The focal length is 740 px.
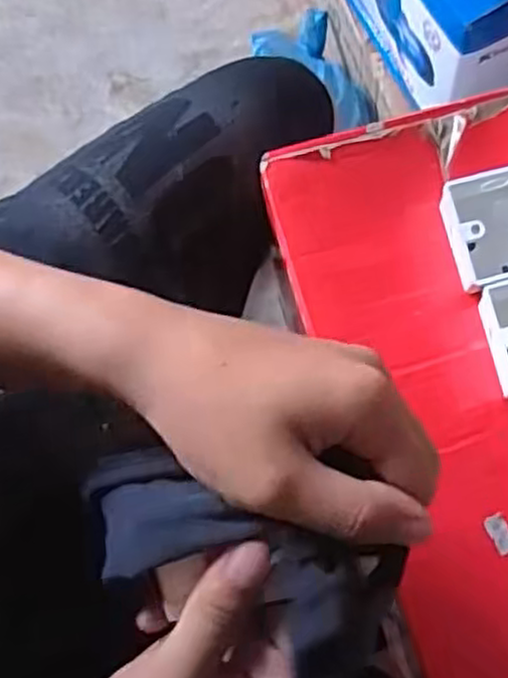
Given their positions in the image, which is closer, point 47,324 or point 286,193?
point 47,324

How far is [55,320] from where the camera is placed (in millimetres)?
280

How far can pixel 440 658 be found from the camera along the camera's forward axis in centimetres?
39.3

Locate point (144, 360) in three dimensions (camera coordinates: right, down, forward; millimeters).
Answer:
(-38, 7, 269)

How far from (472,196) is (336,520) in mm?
271

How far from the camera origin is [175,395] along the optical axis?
263 millimetres

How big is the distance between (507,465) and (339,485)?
21.2 centimetres

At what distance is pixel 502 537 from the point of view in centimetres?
40.9

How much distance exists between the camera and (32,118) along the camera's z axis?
1.085 meters

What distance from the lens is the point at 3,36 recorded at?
110.2 cm

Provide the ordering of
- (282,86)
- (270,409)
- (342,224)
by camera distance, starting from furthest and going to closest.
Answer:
(282,86) → (342,224) → (270,409)

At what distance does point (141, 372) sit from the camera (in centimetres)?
26.8

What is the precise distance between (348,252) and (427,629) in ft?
0.691

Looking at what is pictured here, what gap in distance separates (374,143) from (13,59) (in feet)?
2.692

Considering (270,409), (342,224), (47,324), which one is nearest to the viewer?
(270,409)

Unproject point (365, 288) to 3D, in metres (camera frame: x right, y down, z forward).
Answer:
(0.068, -0.031, 0.438)

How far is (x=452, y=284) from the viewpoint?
1.459 ft

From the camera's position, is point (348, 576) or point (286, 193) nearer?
point (348, 576)

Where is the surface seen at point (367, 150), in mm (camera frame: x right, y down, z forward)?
(71, -119, 448)

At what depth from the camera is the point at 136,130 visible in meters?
0.513

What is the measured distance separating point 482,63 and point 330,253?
1.009 ft

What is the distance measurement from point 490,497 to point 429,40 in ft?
1.398

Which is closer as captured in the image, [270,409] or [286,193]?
[270,409]
